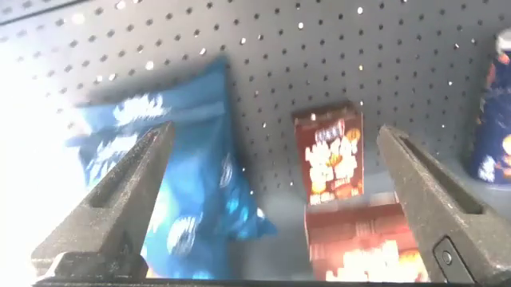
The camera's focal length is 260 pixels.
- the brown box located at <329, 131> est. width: 90 mm
